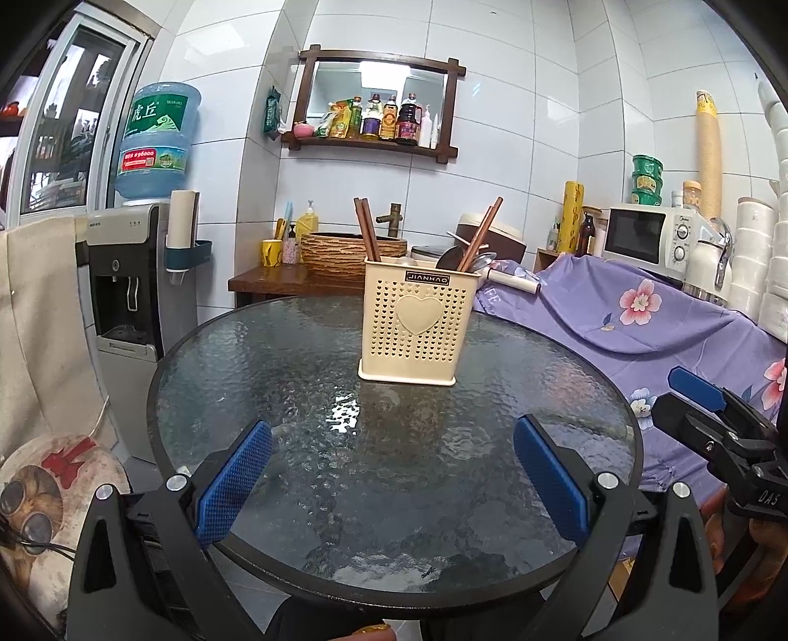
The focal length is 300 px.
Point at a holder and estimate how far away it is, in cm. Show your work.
Location: (419, 321)
Edges: (363, 317), (466, 325)
Size in pixels = sqrt((466 - 363)^2 + (325 - 317)^2) = 103 px
Real size ≈ 13.2 cm
Depth = focal length * real size / size in pixels = 300 * 13.2 / 103 = 38.4 cm
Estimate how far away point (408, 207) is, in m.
1.283
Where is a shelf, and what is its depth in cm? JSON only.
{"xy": [374, 143], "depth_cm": 109.1}
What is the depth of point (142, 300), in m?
0.656
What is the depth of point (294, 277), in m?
0.969
